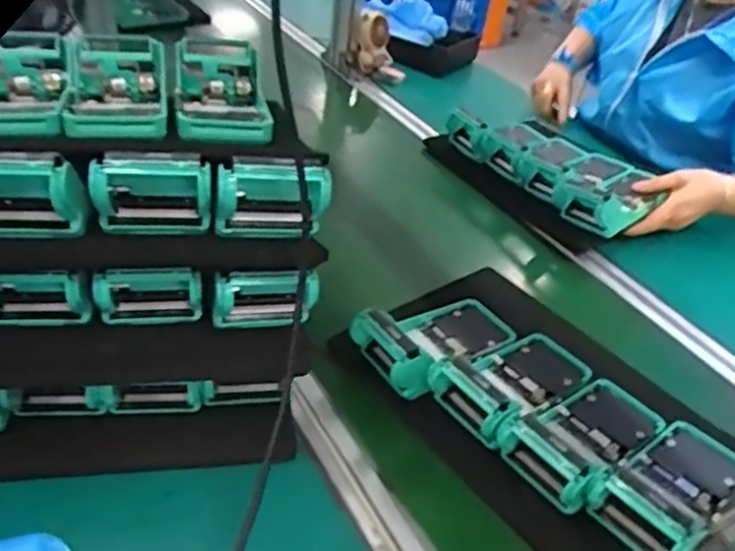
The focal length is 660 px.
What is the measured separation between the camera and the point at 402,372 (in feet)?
1.947

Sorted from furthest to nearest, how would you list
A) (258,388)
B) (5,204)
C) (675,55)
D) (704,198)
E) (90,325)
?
(675,55) > (704,198) > (258,388) > (90,325) > (5,204)

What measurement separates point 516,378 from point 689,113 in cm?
60.7

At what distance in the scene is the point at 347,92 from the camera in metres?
1.239

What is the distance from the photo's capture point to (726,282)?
1.094 m

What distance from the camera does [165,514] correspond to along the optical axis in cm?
51.9

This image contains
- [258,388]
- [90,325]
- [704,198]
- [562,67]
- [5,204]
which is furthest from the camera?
[562,67]

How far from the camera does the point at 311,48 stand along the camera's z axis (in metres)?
1.334

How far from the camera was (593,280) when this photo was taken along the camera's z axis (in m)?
0.895

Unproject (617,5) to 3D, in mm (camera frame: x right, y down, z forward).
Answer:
(451, -488, 1208)

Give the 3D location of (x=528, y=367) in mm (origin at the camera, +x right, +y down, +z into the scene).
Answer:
(168, 96, 695)

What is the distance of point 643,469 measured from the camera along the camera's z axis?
58.5 centimetres

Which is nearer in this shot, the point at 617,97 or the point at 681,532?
the point at 681,532

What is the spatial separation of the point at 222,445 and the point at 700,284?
87.3cm

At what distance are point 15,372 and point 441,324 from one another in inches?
16.20

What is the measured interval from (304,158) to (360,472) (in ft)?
0.912

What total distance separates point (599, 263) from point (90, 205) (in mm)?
625

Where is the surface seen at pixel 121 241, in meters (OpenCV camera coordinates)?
(-0.177, -0.024, 0.473)

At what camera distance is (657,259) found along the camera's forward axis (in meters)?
1.092

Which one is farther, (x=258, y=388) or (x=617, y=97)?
(x=617, y=97)

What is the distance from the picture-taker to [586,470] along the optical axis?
0.508 meters

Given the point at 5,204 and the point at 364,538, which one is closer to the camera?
the point at 5,204

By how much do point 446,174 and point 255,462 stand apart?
66.3cm
